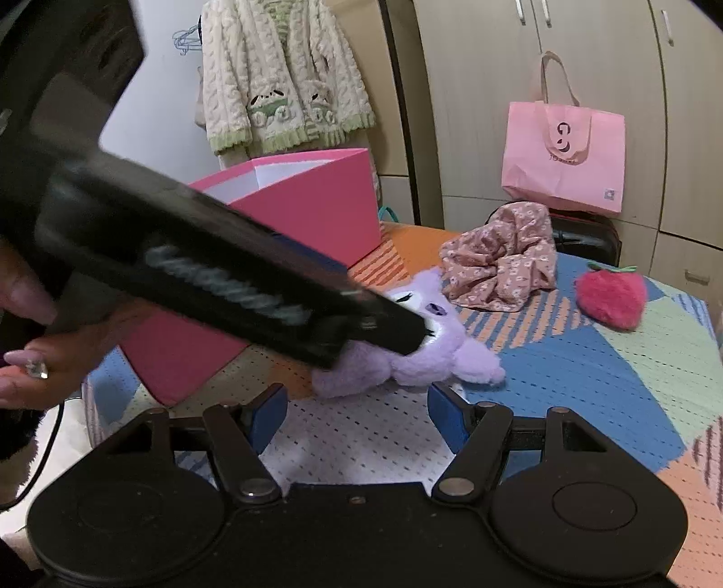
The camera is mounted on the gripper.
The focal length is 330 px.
**Question:** what depth is the point at (x=566, y=201) at
(A) 106.7 centimeters
(B) 65.3 centimeters
**Answer:** (B) 65.3 centimeters

**Question:** what depth is the point at (x=453, y=153) at
(A) 90.4 centimeters
(B) 43.8 centimeters
(C) 10.3 centimeters
(D) 21.3 centimeters
**Answer:** (A) 90.4 centimeters

**Question:** what depth is the point at (x=592, y=109) at
(A) 120.0 centimeters
(B) 58.1 centimeters
**Answer:** (B) 58.1 centimeters

**Question:** what depth is the point at (x=301, y=473) at
(A) 7.7 centimeters
(B) 1.7 centimeters
(C) 16.0 centimeters
(D) 3.7 centimeters
**Answer:** (C) 16.0 centimeters

